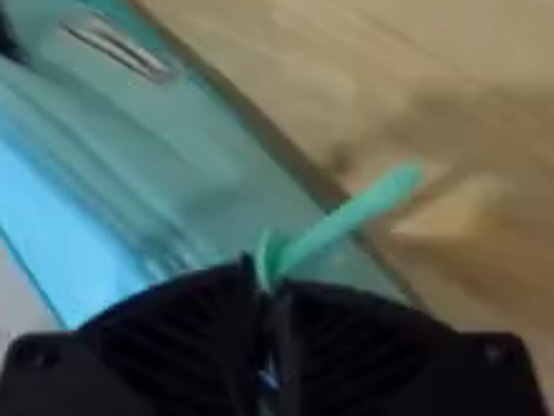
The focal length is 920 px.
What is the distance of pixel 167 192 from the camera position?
23.1cm

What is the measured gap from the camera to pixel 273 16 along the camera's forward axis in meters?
0.310

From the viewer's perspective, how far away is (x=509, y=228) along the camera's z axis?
301 millimetres

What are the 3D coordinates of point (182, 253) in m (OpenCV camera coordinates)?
(-0.023, 0.011, 0.220)

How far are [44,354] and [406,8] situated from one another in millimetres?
199

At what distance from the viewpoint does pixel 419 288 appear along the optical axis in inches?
12.01

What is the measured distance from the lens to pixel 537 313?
0.300 m

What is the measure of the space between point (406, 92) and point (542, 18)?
0.160ft

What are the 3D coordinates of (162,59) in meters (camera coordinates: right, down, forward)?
(-0.035, -0.045, 0.279)

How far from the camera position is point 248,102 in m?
0.312

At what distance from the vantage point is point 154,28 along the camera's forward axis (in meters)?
0.316

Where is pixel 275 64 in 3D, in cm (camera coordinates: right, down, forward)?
(-0.1, -4.8, 31.0)

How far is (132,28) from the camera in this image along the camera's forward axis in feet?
0.944

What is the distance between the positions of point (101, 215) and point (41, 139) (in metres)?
0.025

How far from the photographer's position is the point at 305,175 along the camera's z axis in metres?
0.309

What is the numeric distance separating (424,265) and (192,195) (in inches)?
4.02

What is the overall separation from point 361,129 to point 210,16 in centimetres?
6.4
